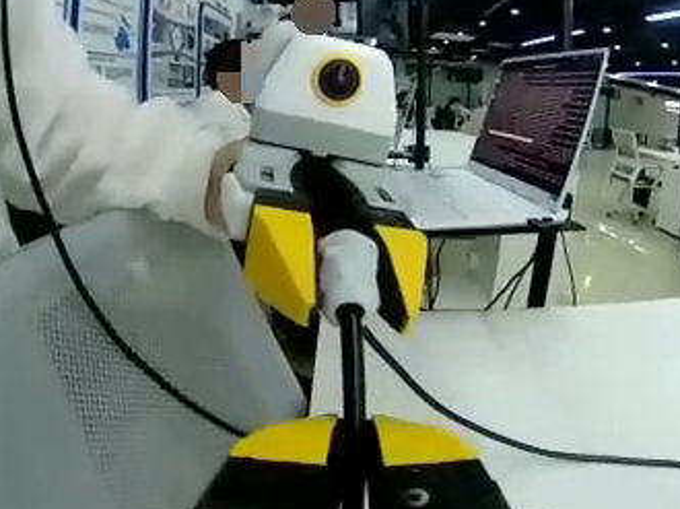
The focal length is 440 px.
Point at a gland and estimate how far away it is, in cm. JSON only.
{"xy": [345, 273], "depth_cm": 14.6}
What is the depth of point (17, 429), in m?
0.14
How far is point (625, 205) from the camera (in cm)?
403.4
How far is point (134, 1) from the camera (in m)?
2.05
